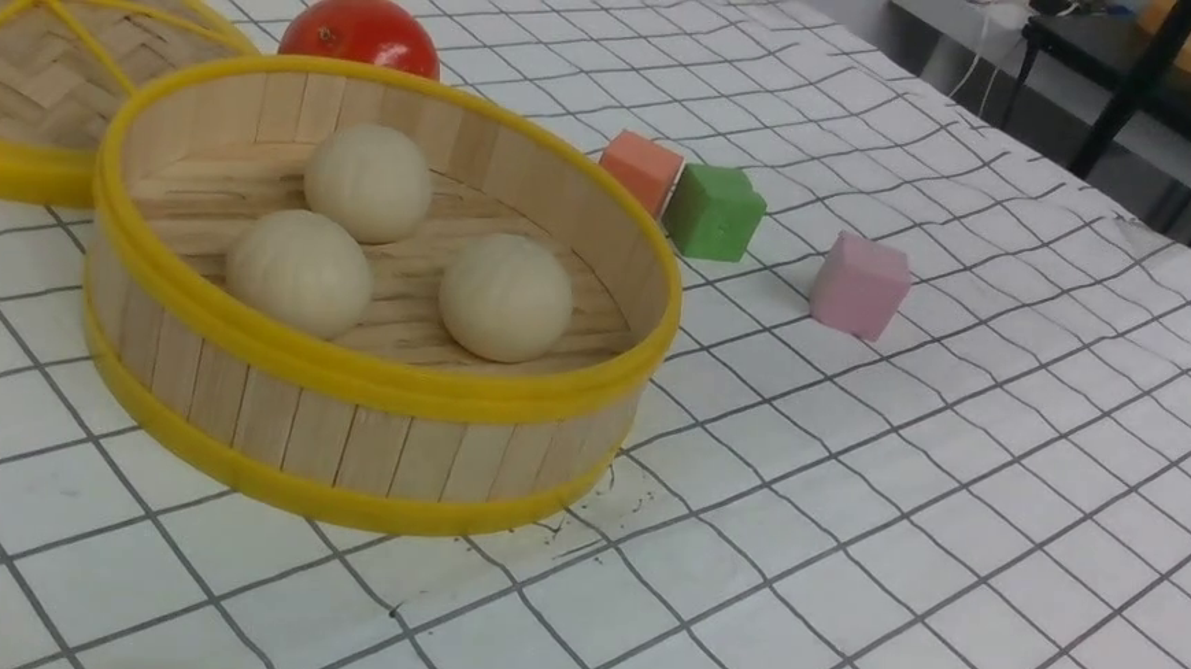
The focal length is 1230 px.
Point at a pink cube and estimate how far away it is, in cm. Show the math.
Location: (865, 274)
Endpoints: (842, 330), (879, 243)
Apparent size = sqrt((879 - 842)**2 + (330 - 243)**2) = 95 px
True size ~ 4.6 cm
Depth = focal length * true size / apparent size = 1230 * 4.6 / 95 = 59.6 cm
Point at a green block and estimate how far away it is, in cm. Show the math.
Location: (713, 213)
Endpoints: (691, 256), (735, 168)
Apparent size = sqrt((735 - 691)**2 + (256 - 168)**2) = 98 px
True size ~ 5.0 cm
Depth = focal length * true size / apparent size = 1230 * 5.0 / 98 = 62.8 cm
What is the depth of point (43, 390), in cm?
43.0
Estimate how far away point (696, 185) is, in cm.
61.9
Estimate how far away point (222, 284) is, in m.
0.452
